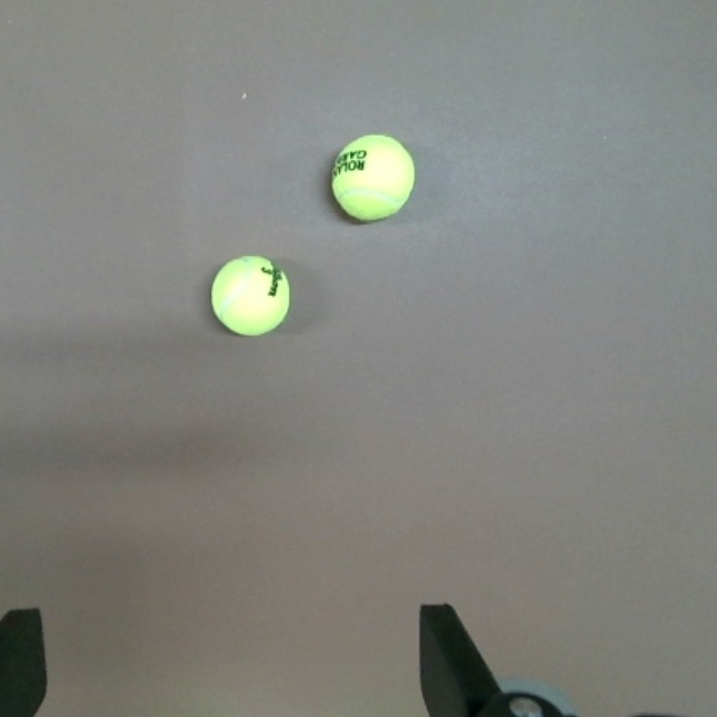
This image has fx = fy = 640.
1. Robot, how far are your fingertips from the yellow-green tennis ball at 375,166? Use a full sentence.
Measured at the fingertips, my distance to the yellow-green tennis ball at 375,166 is 42.0 centimeters.
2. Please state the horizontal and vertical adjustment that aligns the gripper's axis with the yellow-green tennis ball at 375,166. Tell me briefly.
Go 9.4 centimeters to the right and 19.1 centimeters up.
